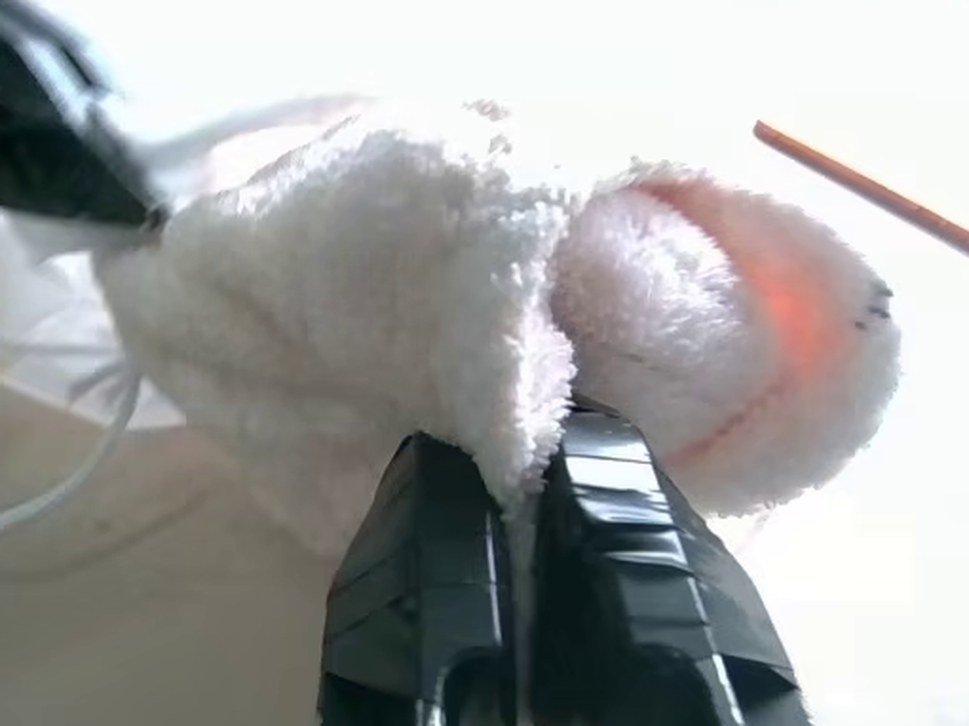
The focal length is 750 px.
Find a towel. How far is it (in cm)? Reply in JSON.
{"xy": [443, 274], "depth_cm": 7.5}
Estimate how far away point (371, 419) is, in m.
0.097
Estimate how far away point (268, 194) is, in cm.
9.6
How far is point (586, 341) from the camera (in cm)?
8.3
